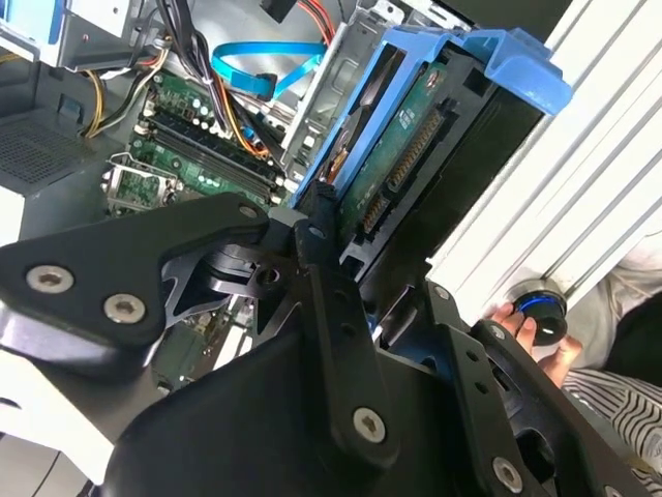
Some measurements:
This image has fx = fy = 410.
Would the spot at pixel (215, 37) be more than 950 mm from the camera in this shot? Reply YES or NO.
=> NO
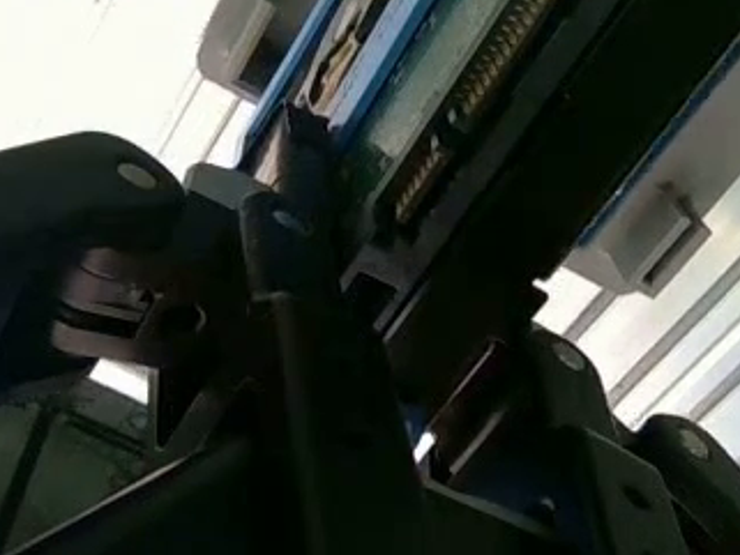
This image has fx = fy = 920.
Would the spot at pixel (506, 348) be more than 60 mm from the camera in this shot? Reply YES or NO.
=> YES
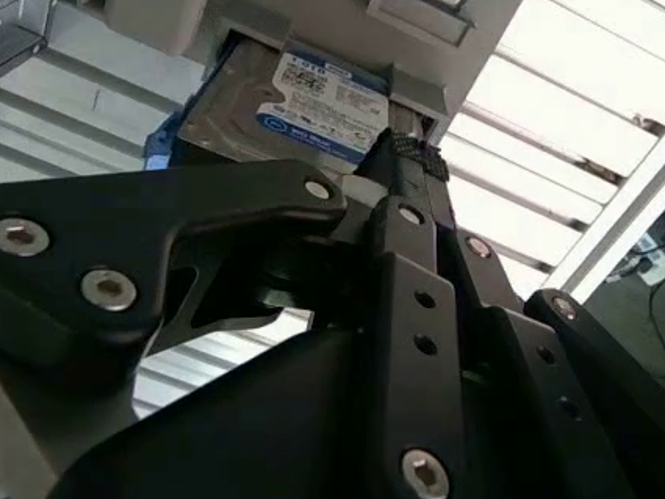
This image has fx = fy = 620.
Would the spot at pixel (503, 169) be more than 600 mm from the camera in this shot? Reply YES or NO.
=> NO
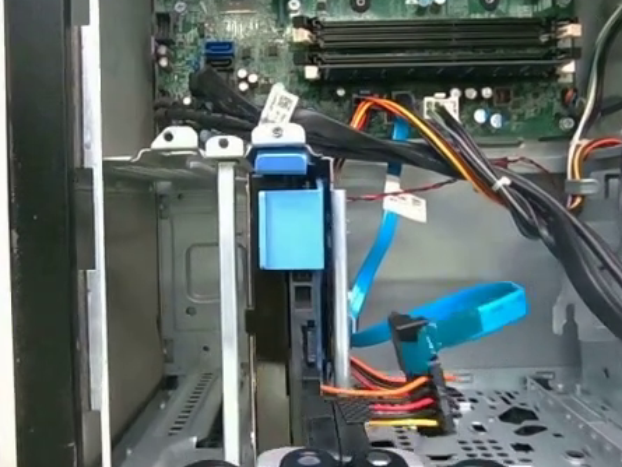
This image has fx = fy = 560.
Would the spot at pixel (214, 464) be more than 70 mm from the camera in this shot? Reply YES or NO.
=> YES
